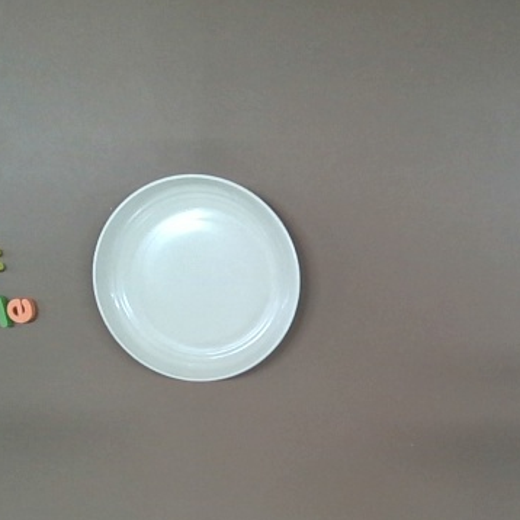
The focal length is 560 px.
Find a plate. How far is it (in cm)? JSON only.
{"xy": [195, 259], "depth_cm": 55.5}
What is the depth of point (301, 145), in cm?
53.6
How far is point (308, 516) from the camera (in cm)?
61.0
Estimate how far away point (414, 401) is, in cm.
58.3
